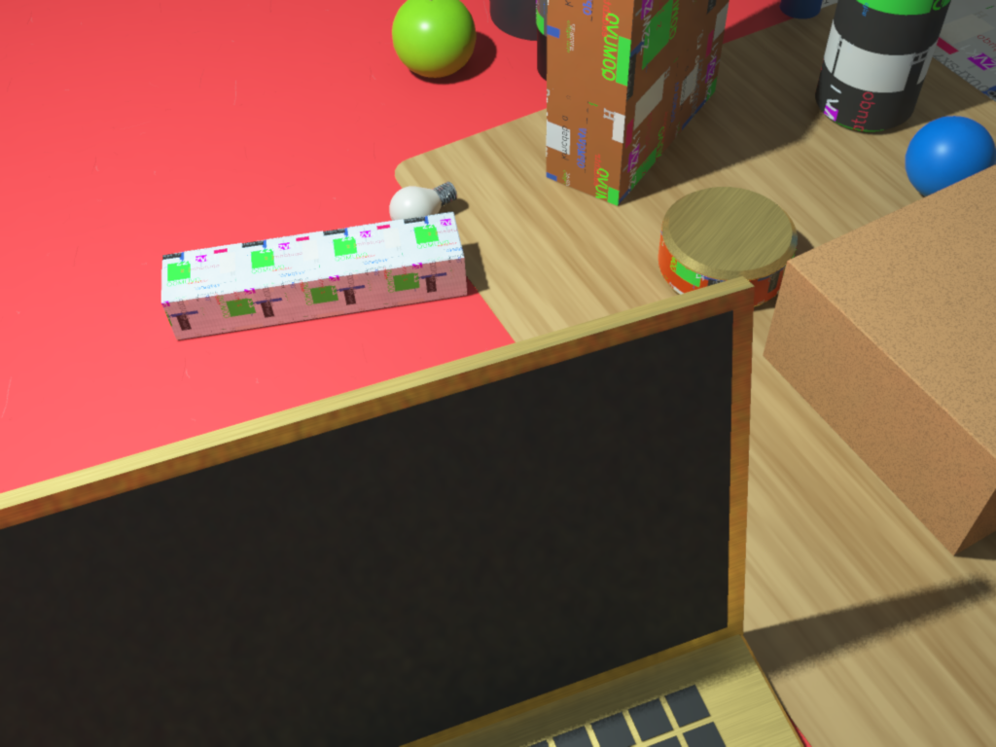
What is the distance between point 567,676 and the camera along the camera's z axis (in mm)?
491

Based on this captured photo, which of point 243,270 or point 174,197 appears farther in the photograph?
point 174,197

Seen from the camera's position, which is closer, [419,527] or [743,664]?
[419,527]

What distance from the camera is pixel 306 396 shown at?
635mm

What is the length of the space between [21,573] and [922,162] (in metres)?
0.59

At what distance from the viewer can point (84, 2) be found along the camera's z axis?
915 mm

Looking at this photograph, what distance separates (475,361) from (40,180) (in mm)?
525

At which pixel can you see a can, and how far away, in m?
[726, 241], 0.656 m

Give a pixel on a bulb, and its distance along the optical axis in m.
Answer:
[420, 201], 0.697 m

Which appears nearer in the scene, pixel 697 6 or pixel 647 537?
pixel 647 537

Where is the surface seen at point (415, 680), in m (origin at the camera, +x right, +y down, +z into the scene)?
(-0.036, 0.134, 0.458)

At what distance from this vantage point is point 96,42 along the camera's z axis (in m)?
0.88

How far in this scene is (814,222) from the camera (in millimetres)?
715

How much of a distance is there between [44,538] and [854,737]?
0.37 m

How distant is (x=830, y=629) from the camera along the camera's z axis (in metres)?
0.53

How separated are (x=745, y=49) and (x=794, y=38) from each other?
0.04 metres

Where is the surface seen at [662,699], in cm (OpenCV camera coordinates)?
(7.8, 15.4, 49.8)

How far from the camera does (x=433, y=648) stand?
1.476 ft

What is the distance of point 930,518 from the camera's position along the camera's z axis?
1.830ft
